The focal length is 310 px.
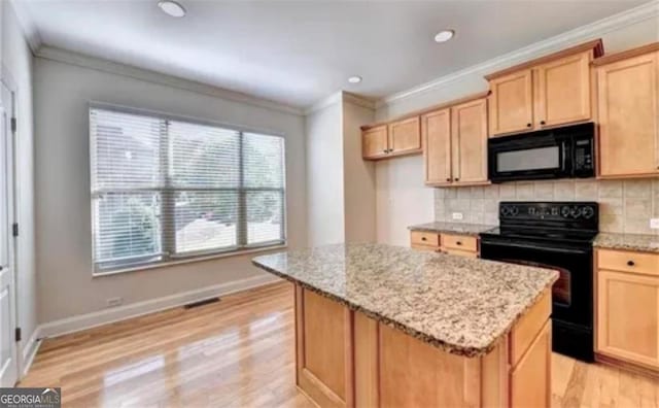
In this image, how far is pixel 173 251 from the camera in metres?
3.75

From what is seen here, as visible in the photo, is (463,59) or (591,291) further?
(463,59)

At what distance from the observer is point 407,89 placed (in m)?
4.16

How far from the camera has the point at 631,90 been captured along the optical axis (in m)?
2.30

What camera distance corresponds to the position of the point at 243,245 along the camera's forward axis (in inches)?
172

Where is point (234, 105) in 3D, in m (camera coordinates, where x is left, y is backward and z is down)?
(1.31, -4.26, -1.35)

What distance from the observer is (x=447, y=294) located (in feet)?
4.14

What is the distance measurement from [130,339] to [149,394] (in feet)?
3.42

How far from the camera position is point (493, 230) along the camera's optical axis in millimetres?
3072

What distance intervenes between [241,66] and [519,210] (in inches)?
131

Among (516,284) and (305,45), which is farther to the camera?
(305,45)

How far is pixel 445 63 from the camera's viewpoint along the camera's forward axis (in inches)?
134

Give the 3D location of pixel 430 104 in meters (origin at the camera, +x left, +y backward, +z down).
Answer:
(-1.31, -4.00, -1.29)

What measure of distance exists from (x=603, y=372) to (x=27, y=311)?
4464 millimetres

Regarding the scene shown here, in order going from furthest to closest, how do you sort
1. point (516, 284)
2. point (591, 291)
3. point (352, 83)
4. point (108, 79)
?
1. point (352, 83)
2. point (108, 79)
3. point (591, 291)
4. point (516, 284)

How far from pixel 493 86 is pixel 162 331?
4.06 meters

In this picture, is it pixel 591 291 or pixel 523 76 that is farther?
pixel 523 76

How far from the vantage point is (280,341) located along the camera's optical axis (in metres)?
2.80

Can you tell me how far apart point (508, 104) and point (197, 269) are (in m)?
3.94

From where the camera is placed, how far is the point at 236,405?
77.3 inches

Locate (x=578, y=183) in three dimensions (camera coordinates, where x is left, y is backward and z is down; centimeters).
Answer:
(-226, -281, -18)

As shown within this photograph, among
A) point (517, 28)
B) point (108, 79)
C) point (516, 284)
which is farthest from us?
point (108, 79)

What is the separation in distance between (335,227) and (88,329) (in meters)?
3.03
